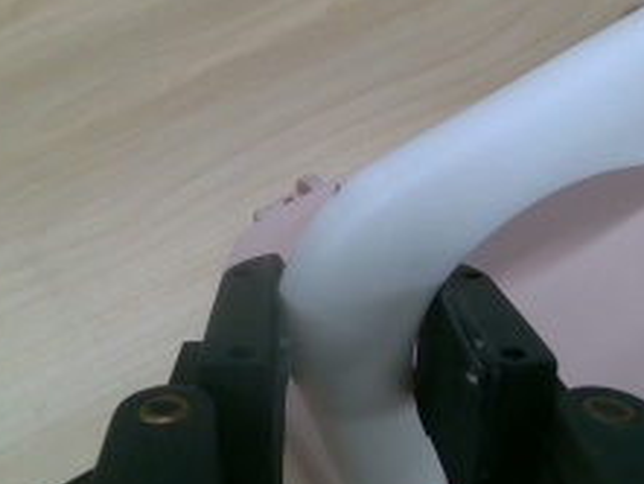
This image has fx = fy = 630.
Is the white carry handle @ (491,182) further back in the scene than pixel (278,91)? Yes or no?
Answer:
no
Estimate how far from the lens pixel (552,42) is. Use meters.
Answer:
0.372 meters
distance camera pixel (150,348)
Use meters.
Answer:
0.294 meters
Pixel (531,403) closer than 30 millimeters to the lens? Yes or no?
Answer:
no
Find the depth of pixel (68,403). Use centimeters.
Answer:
28.2 centimeters
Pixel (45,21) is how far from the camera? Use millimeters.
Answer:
320 millimeters
